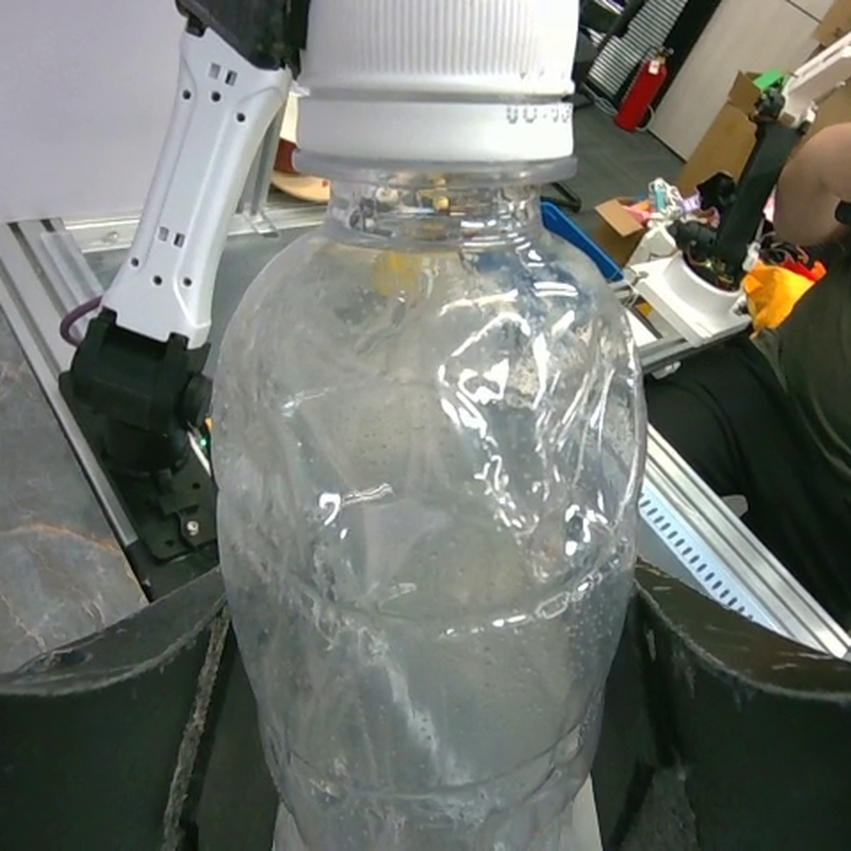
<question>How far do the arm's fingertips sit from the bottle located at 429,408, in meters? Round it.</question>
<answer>~0.08 meters</answer>
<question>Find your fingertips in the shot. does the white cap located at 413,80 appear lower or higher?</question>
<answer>higher</answer>
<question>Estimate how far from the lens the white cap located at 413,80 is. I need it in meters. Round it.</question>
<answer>~0.06 meters</answer>
